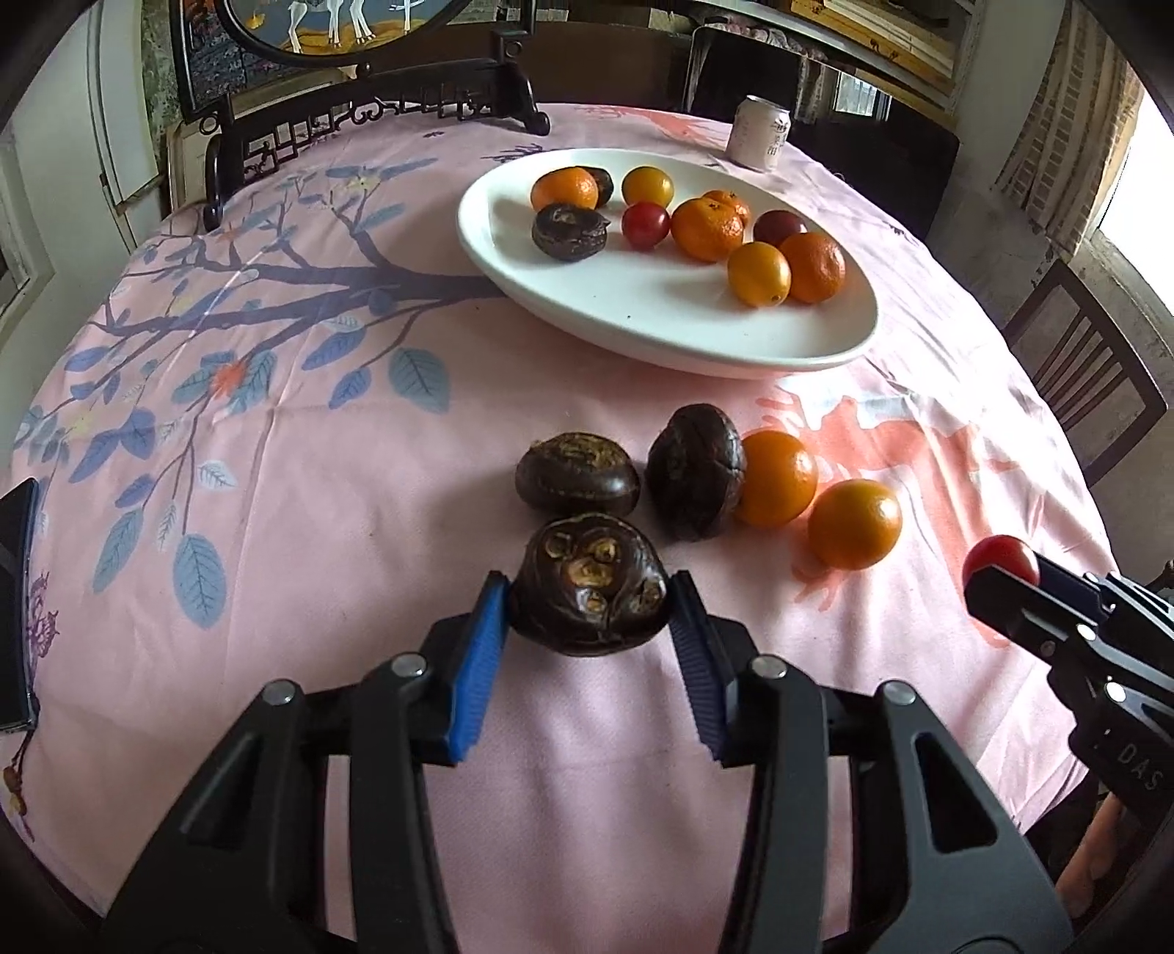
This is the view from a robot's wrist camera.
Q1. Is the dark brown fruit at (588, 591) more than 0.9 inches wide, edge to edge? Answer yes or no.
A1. Yes

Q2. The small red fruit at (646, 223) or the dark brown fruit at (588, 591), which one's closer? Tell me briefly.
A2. I'd say the dark brown fruit.

